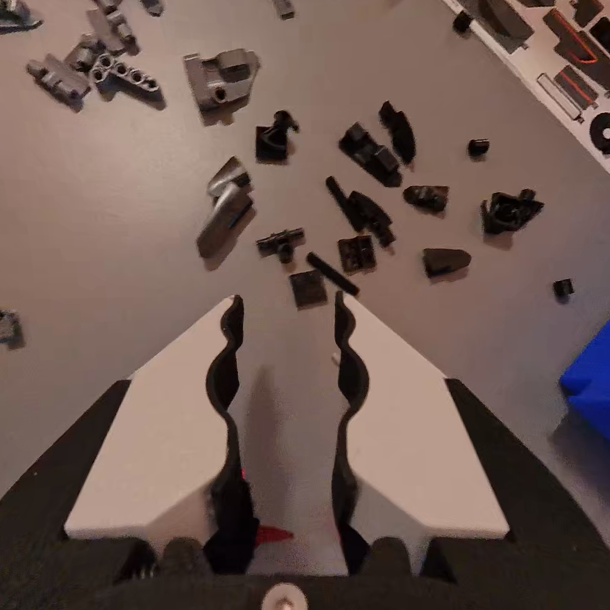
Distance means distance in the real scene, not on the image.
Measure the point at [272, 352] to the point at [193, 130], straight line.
Around 119 millimeters, point to point.
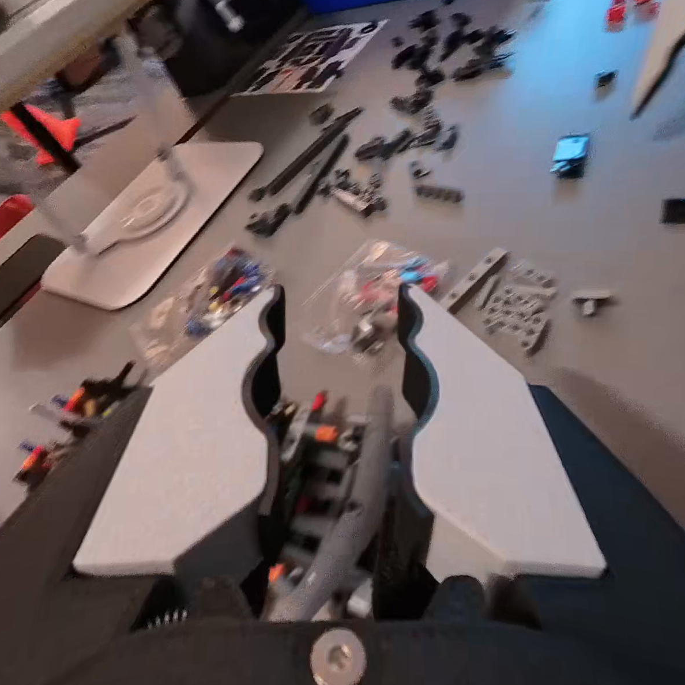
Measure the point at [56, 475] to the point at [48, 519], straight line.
Around 9 millimeters, point to point.
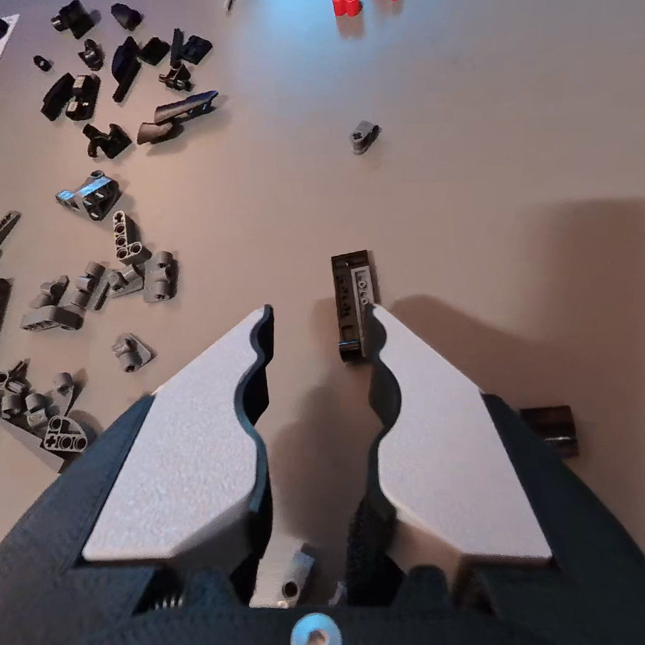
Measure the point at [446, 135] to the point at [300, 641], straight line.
Around 210 millimeters, point to point.
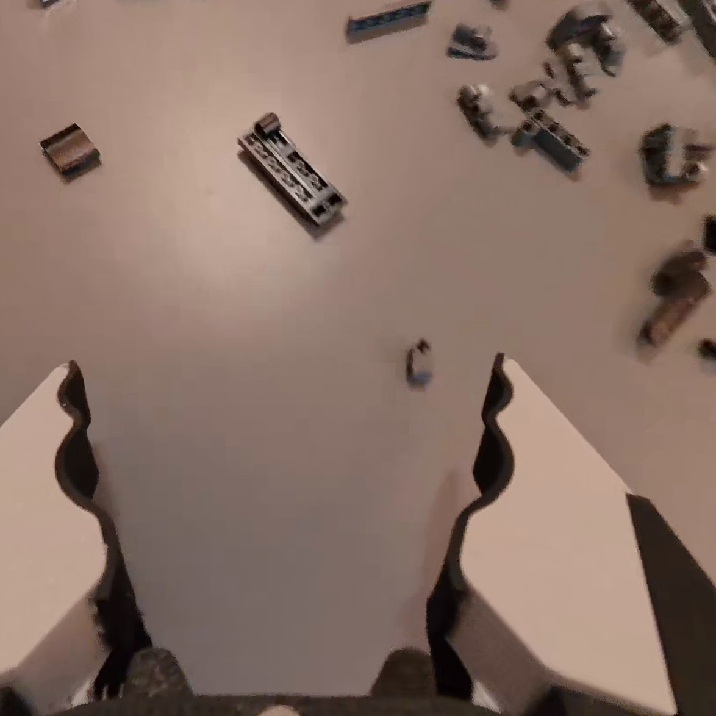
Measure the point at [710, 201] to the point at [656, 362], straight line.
Around 84 millimeters, point to point.
